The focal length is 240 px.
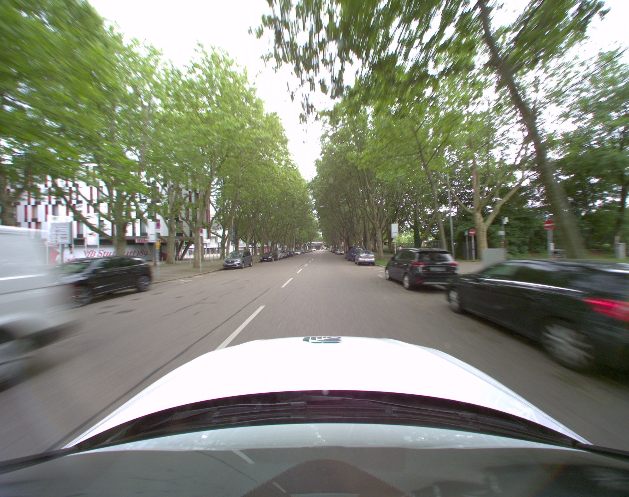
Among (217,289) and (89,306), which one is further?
(217,289)

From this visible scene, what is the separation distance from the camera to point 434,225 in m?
36.7

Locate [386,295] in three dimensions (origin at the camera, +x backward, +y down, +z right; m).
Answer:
(-7.65, 1.56, 2.19)

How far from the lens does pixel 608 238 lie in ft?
76.9

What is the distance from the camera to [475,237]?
2287cm

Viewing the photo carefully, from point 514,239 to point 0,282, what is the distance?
90.5 feet

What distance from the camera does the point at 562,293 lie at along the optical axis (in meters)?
3.26

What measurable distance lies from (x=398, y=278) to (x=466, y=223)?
16961 millimetres

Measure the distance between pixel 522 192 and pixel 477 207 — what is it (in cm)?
525

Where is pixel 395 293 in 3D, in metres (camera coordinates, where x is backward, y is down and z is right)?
(-8.04, 1.56, 2.61)

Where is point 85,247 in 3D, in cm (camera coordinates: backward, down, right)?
(-381, 0, -378)

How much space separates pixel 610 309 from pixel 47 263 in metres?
7.24

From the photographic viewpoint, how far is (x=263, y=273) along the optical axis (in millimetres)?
16547

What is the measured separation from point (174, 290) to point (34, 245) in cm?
732

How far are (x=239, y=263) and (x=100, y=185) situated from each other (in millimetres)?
13054

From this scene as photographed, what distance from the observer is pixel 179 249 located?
5555 centimetres

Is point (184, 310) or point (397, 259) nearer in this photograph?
point (184, 310)

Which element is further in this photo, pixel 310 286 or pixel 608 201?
pixel 608 201

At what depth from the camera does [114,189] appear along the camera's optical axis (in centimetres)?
1230

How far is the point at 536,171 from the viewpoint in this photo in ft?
21.5

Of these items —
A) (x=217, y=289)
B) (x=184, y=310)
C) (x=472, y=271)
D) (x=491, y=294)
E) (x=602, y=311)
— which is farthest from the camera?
(x=217, y=289)

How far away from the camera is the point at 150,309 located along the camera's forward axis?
6538mm

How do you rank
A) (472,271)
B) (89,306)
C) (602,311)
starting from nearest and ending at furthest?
(602,311), (89,306), (472,271)
